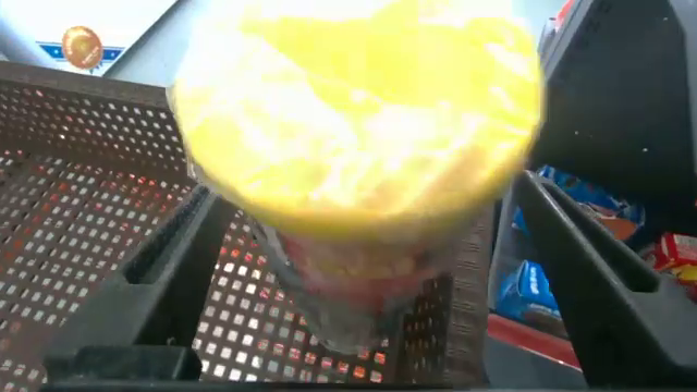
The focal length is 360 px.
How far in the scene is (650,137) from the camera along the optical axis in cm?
44.2

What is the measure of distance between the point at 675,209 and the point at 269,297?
1.785ft

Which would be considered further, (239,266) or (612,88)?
(612,88)

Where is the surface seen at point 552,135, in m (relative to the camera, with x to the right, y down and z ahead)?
(0.286, -0.090, 0.510)

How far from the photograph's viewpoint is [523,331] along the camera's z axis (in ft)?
1.632

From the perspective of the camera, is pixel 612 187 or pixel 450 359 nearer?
pixel 450 359

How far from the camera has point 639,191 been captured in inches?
19.23

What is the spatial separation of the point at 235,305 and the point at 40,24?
1483 mm

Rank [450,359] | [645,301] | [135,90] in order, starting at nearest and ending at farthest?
[645,301] < [450,359] < [135,90]

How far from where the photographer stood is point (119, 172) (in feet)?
1.046

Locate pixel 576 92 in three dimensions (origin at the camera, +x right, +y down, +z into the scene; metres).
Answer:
(0.287, -0.136, 0.457)

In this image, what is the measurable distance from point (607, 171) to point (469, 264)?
1.386ft

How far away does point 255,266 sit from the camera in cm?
28.1

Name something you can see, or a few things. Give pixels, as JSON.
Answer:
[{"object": "yellow lid", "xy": [359, 120]}]

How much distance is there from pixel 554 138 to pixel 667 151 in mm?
123

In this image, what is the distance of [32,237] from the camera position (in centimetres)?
29.2

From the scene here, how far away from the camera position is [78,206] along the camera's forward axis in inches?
11.98

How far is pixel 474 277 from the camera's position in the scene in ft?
0.634
